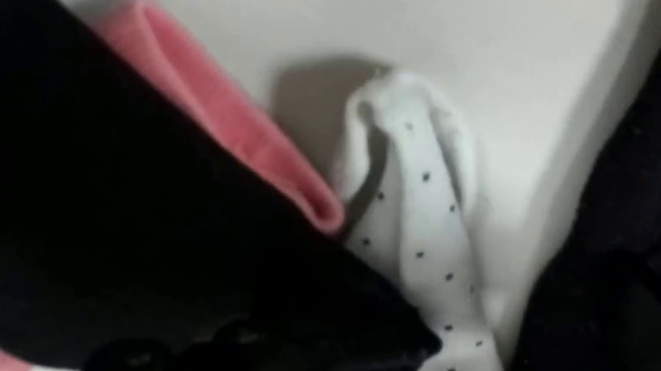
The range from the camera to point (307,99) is 15 cm.
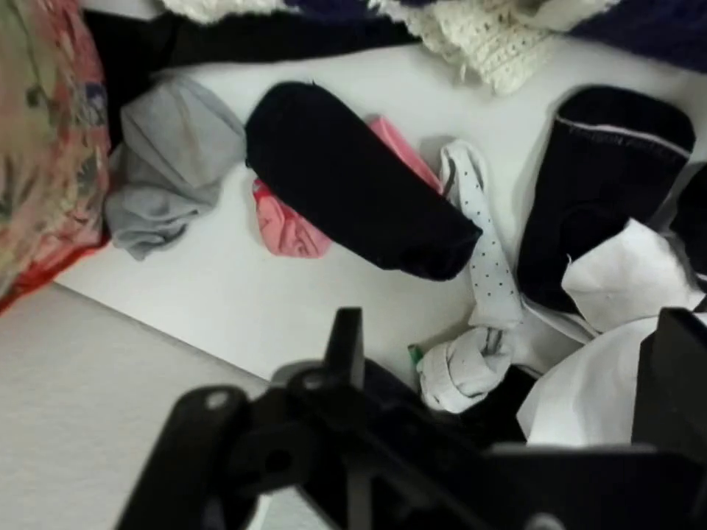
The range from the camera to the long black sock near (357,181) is 36 cm.
